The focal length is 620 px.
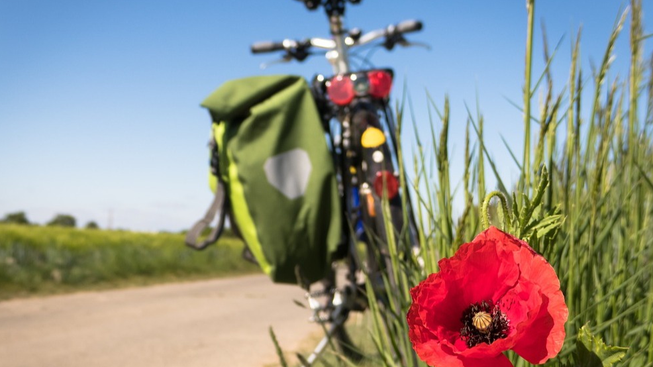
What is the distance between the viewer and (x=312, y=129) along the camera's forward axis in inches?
96.8

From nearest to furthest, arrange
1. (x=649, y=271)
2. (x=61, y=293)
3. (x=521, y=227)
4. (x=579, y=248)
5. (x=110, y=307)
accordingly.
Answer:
(x=521, y=227) → (x=579, y=248) → (x=649, y=271) → (x=110, y=307) → (x=61, y=293)

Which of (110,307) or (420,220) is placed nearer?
(420,220)

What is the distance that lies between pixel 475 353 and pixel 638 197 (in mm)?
952

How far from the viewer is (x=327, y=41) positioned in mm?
3078

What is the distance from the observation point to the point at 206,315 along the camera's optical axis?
591 centimetres

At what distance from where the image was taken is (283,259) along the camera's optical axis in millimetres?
2387

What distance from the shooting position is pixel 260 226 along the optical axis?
235 cm

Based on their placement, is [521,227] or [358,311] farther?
[358,311]

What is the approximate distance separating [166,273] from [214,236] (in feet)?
28.0

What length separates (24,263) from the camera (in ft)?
26.6

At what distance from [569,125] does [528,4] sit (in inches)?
12.5

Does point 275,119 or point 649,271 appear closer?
point 649,271

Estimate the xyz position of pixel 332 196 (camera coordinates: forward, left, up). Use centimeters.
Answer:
(244, -2, -5)

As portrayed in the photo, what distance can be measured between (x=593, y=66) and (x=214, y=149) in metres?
1.43

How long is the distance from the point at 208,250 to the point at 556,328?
13042 millimetres

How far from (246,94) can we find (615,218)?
153 cm

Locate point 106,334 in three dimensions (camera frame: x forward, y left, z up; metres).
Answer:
(4.68, 1.67, -1.15)

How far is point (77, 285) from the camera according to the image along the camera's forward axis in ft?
26.6

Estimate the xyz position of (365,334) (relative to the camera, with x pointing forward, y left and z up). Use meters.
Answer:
(3.93, -0.24, -0.95)

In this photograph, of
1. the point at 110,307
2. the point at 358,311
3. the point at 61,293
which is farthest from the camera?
the point at 61,293

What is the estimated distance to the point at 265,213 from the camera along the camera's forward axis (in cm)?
235

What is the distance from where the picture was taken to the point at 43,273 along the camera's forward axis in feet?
26.4
